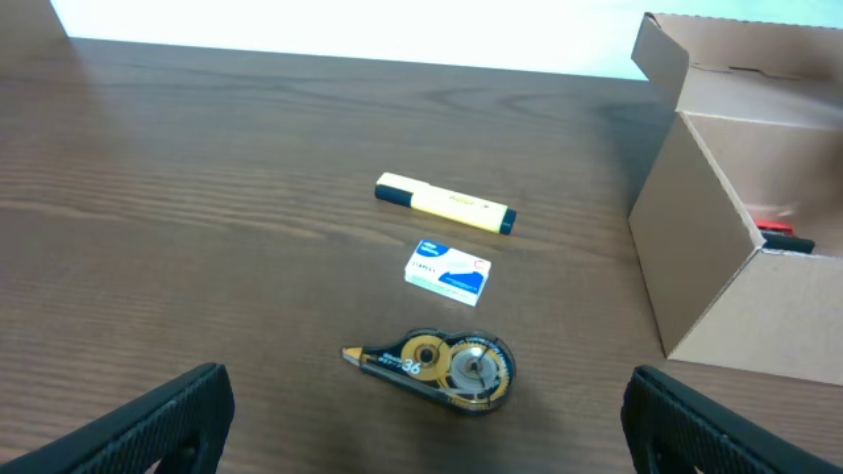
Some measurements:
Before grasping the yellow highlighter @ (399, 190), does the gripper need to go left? Yes
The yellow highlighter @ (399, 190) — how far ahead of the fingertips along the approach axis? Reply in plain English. In the gripper's forward direction, the gap from the tips to the yellow highlighter @ (399, 190) measures 26.1 centimeters.
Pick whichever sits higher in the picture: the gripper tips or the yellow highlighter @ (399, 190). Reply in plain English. The yellow highlighter @ (399, 190) is higher in the picture.
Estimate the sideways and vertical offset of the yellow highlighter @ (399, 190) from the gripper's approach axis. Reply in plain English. In the tool frame, pointing the fingers straight at the yellow highlighter @ (399, 190) calls for a shift of 2.0 centimeters left and 4.7 centimeters down.
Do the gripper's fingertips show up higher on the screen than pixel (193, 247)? No.
